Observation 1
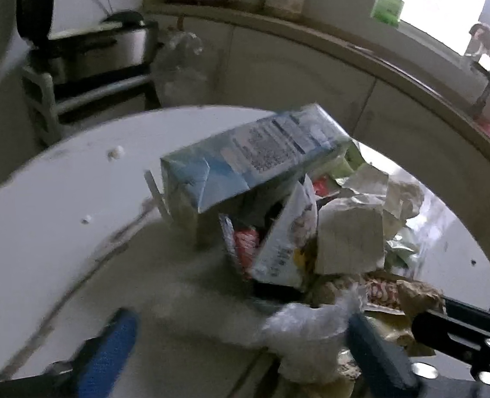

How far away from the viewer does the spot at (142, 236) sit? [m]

0.203 m

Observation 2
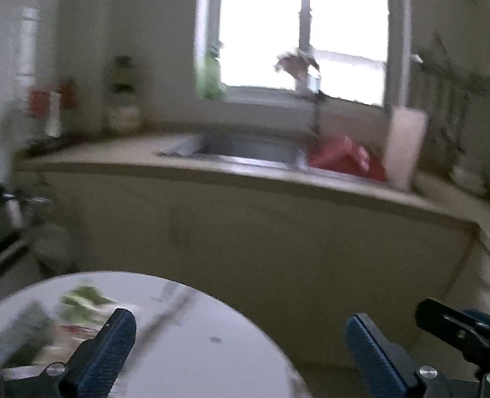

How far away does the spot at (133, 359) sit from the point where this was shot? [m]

0.277 m

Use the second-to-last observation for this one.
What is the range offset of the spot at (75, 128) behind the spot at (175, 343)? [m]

0.514 m

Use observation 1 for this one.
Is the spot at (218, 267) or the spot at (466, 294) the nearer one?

the spot at (218, 267)

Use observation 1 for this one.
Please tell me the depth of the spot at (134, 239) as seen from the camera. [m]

0.199 m

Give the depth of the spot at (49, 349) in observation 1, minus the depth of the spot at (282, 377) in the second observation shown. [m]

-0.149 m

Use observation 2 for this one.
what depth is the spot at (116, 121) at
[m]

1.173 m

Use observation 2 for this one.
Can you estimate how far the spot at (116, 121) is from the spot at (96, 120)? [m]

0.108 m

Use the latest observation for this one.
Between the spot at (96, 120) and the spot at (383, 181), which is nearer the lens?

the spot at (383, 181)

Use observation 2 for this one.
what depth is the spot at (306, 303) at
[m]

0.767 m

